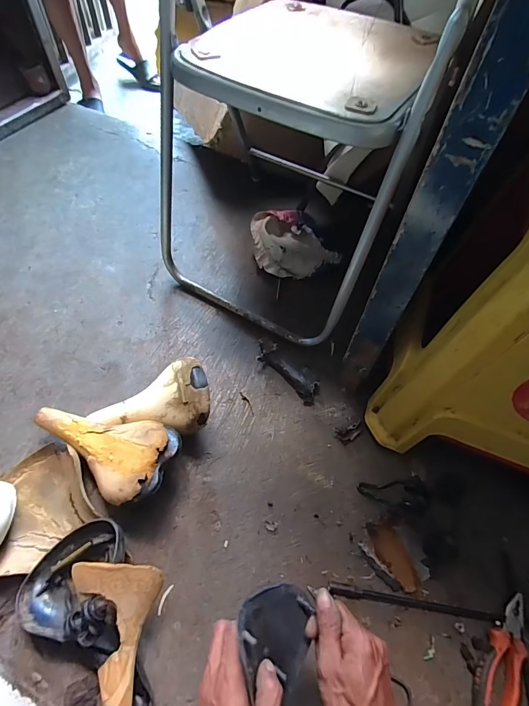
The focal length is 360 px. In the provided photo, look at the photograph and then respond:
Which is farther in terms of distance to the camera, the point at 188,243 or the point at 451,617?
the point at 188,243

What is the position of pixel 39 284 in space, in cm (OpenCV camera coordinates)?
(-51.4, -15.7, 82.6)

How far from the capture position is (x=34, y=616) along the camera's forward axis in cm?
49.5

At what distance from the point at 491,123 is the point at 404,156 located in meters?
0.177

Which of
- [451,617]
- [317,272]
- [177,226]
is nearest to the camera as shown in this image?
[451,617]

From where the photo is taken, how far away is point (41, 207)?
0.954 metres

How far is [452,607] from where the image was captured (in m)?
0.547

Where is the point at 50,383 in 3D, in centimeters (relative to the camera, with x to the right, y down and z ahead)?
(-41.7, 5.9, 70.7)

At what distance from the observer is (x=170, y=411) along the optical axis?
2.013ft

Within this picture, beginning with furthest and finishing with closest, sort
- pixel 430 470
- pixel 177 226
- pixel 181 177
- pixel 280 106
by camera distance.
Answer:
pixel 181 177
pixel 177 226
pixel 430 470
pixel 280 106

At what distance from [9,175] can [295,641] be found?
1280mm

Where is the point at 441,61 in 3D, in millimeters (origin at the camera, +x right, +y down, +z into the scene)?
(208, -342, 426)

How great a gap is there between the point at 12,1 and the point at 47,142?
0.351m

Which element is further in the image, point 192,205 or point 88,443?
point 192,205

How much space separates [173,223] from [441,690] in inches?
41.03

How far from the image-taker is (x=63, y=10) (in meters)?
1.230

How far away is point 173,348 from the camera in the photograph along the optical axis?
2.495 feet

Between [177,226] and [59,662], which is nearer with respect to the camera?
[59,662]

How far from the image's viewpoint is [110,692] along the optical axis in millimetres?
446

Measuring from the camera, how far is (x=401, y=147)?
1.609ft

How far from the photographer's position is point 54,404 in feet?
2.217

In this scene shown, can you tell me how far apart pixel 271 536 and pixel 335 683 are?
0.249 m

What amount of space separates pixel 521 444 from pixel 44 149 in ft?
4.639
